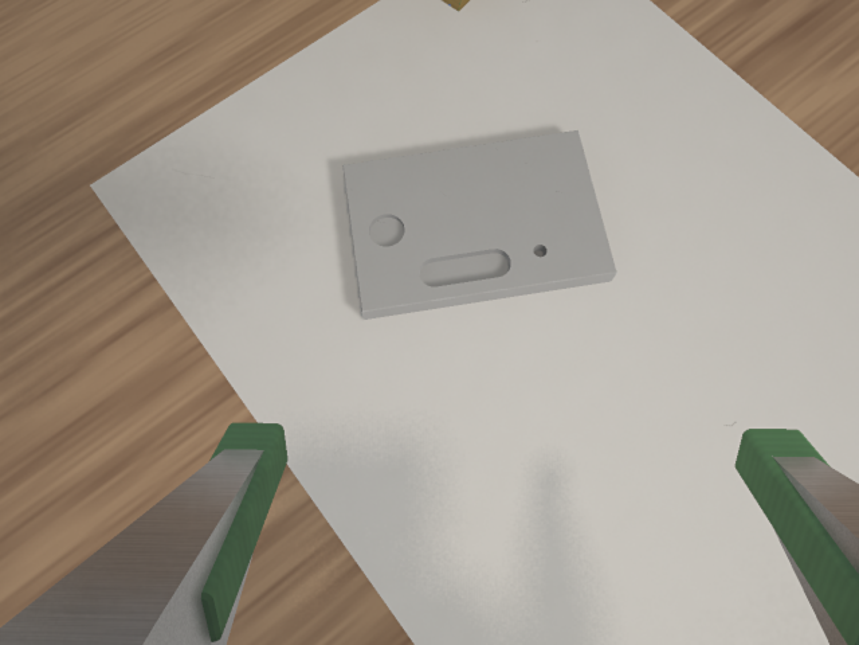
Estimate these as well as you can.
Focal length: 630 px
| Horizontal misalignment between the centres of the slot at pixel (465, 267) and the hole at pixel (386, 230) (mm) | 36 mm |
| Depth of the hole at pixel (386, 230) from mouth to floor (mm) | 3 mm |
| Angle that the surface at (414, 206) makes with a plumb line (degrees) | 90° |
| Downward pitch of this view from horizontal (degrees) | 72° |
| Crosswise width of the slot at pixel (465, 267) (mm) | 12 mm |
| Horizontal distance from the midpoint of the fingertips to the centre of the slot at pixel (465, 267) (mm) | 85 mm |
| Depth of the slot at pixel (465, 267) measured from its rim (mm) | 4 mm |
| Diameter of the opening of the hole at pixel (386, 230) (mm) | 15 mm |
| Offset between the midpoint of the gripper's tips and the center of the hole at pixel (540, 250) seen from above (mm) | 96 mm |
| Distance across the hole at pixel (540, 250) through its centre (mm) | 5 mm |
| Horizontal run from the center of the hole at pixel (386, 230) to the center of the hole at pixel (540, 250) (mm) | 62 mm |
